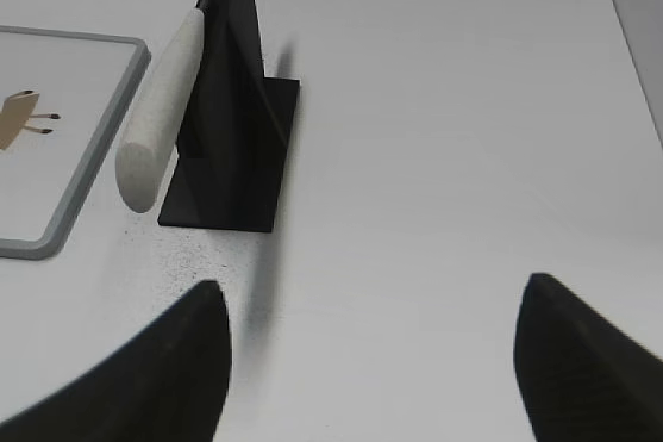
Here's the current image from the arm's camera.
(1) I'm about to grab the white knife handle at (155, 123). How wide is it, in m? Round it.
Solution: Best guess: 0.02 m.
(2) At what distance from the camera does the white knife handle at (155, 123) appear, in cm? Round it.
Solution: Close to 26 cm.
